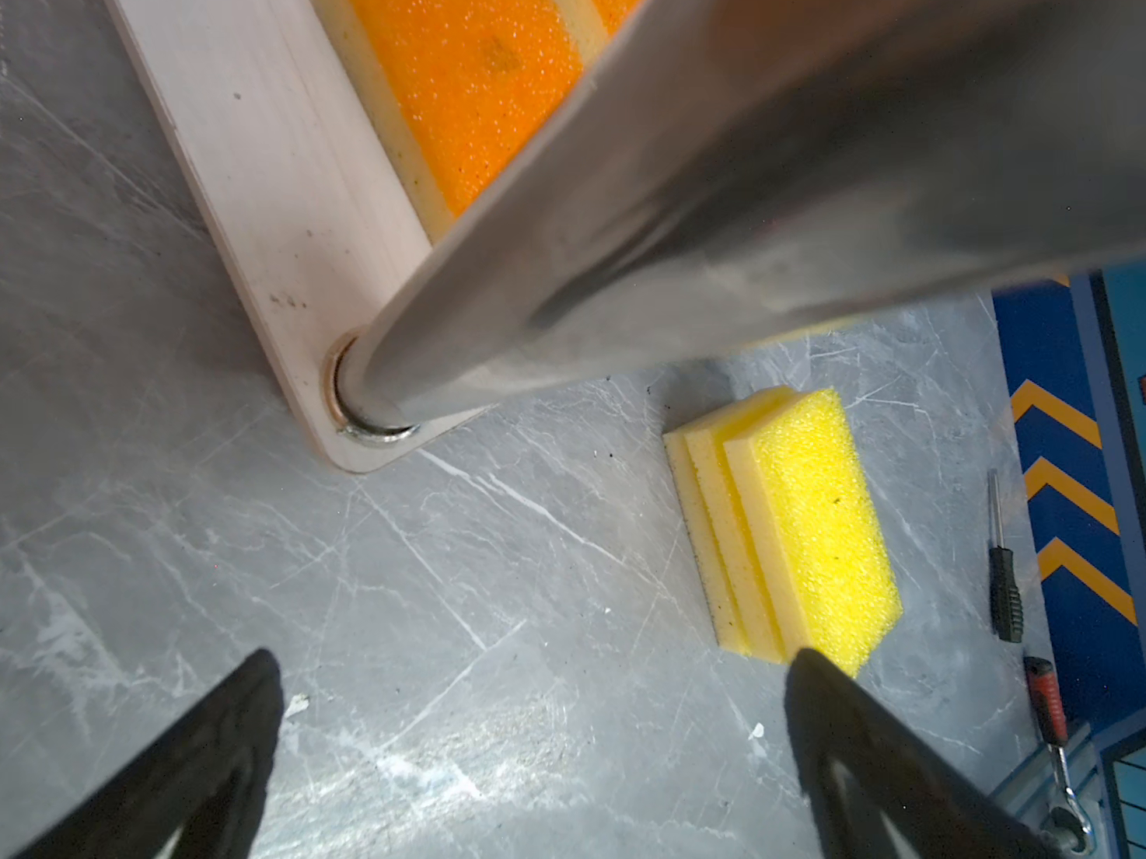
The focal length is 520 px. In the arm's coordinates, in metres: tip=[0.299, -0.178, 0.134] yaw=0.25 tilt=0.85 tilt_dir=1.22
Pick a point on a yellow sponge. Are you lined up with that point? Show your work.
Yellow sponge: at (796, 465)
Going straight down, the gripper lands at: (361, 588)
Offset right in the picture ≈ 0.178 m
Offset up in the picture ≈ 0.043 m
Picture right, in the arm's axes = (cos(yaw), sin(yaw)) = (cos(0.25), sin(0.25)) = (0.969, 0.247)
Picture up, in the arm's axes = (-sin(yaw), cos(yaw)) = (-0.247, 0.969)
Move = offset right × picture right + offset up × picture up = 0.178 × (0.969, 0.247) + 0.043 × (-0.247, 0.969) = (0.162, 0.086) m
Goal = tip + move = (0.299, -0.178) + (0.162, 0.086) = (0.461, -0.092) m
Length of the move = √(0.162² + 0.086²) = 0.183 m
Lined up (within 0.02 m)? 0.183 ≥ 0.02, so no
